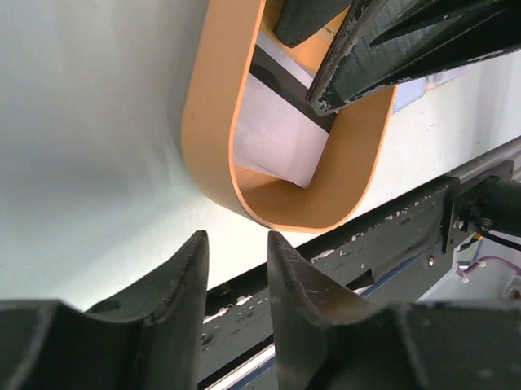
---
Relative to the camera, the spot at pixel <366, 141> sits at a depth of 194 mm.
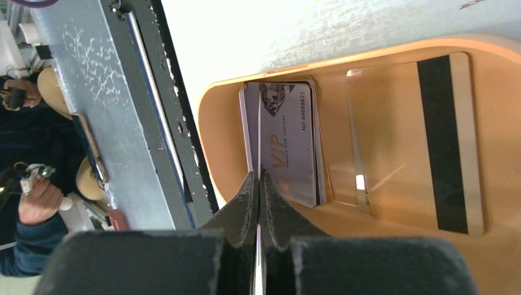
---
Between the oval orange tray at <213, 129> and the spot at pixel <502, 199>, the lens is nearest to the spot at pixel <502, 199>.
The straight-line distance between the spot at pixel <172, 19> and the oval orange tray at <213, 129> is 125 mm.
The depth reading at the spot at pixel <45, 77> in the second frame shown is 715 mm.
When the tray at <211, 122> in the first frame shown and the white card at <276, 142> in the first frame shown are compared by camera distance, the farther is the white card.
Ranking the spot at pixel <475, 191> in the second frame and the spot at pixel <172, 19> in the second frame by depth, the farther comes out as the spot at pixel <172, 19> in the second frame.
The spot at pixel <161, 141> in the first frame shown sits 152 mm from the camera.
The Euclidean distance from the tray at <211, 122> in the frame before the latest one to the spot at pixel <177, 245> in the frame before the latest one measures 69 mm.
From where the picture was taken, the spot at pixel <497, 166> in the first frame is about 468 mm away.
